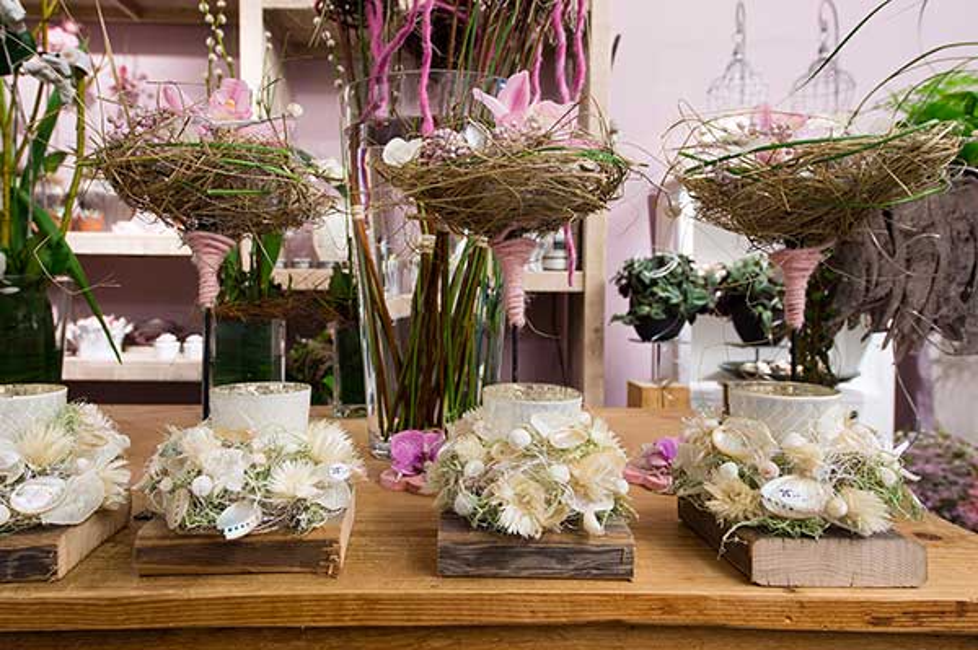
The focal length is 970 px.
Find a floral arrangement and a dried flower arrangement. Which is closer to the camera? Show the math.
Floral arrangement: pixel (794, 479), depth: about 85.6 cm
Dried flower arrangement: pixel (806, 181), depth: about 97.3 cm
Comparison: 85.6 < 97.3
Closer to the camera: floral arrangement
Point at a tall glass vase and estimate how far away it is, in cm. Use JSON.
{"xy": [416, 269], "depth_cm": 130.4}
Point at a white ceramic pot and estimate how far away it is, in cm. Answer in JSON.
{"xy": [788, 406], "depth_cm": 90.2}
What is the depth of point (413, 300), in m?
1.286
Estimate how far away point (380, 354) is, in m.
1.311
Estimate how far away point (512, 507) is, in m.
0.842
